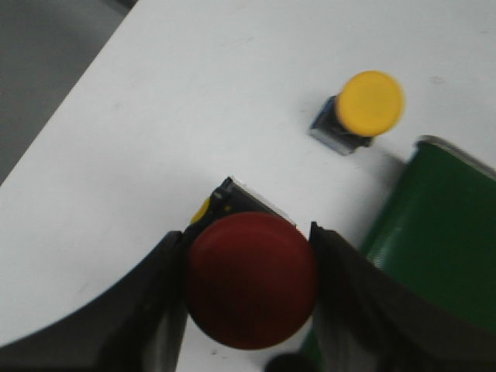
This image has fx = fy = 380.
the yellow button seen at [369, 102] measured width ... 40mm
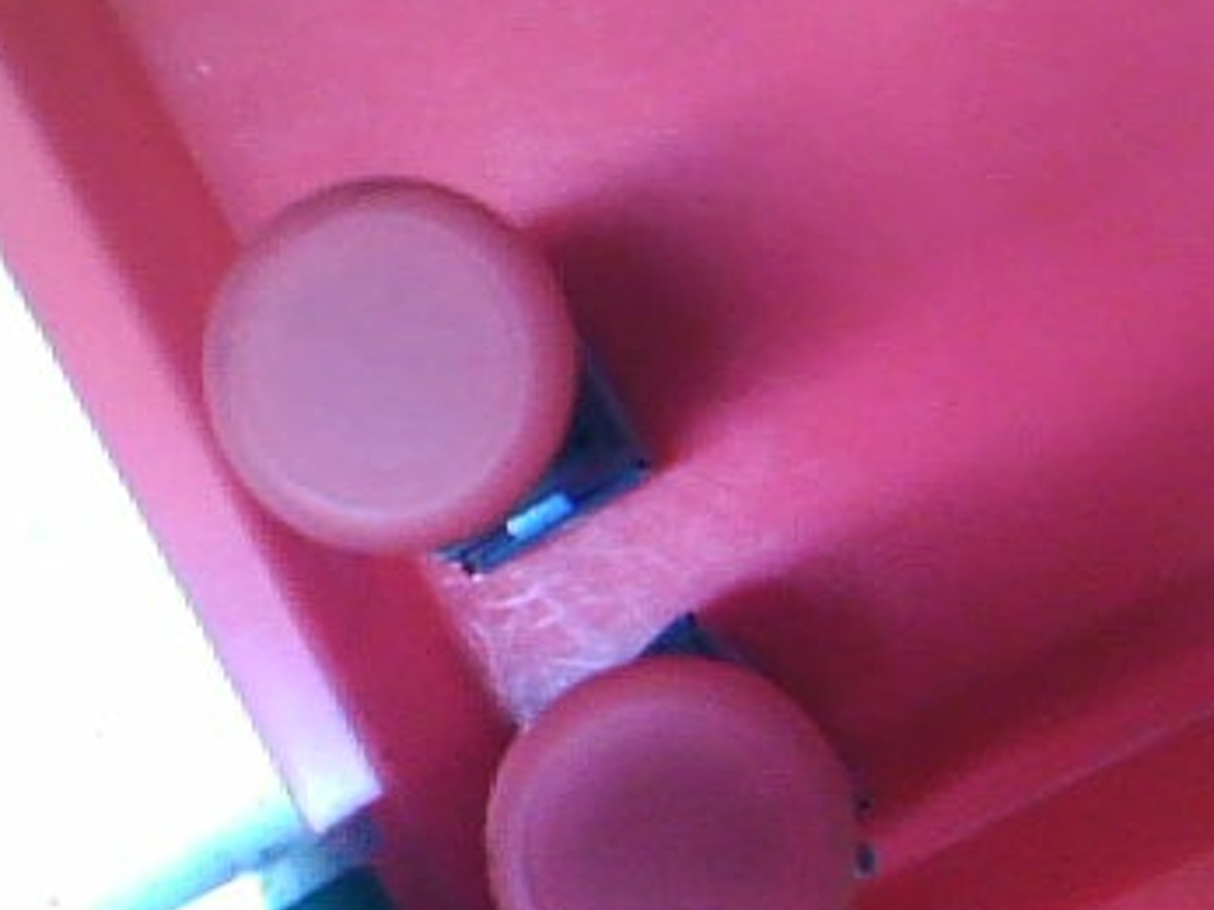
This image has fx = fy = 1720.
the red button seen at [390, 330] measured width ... 38mm
